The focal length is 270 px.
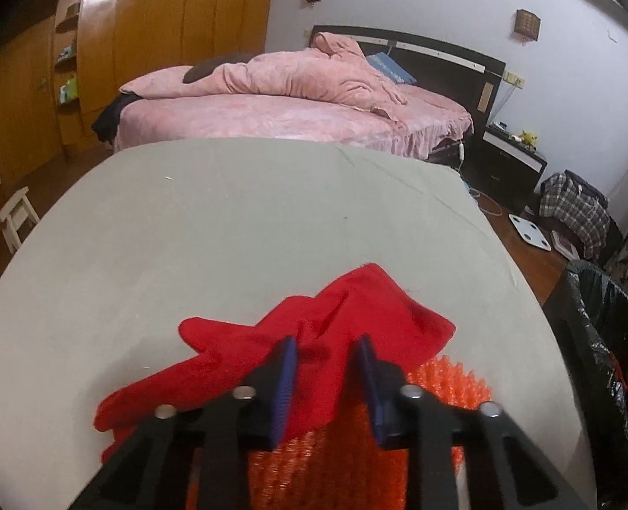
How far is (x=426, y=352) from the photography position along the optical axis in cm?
12.2

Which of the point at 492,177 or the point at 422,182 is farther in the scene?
the point at 492,177

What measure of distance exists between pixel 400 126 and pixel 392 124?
0.050m

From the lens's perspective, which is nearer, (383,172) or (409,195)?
(409,195)

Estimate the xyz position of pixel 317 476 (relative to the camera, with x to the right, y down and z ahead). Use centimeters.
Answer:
(0.0, 8.5, 7.6)

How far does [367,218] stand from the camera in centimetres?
23.7

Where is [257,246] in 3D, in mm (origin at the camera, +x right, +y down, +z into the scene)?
(-42, -7, 196)

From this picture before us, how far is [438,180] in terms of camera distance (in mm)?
334

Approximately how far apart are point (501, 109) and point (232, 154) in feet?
7.085

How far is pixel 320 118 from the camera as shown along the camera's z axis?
70.0 centimetres

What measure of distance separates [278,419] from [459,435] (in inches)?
2.11

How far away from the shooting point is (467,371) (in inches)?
5.21

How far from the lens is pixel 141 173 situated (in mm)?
278

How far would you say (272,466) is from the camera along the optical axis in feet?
0.253

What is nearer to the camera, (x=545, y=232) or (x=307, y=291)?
(x=307, y=291)

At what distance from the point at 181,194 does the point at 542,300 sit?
138.7cm

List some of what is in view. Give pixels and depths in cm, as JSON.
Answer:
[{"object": "orange knitted cloth", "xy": [326, 476], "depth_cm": 7.6}, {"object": "grey table", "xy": [240, 222], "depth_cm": 21.5}, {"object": "red cloth", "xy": [348, 321], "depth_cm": 13.6}]

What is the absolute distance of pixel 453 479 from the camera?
36 mm
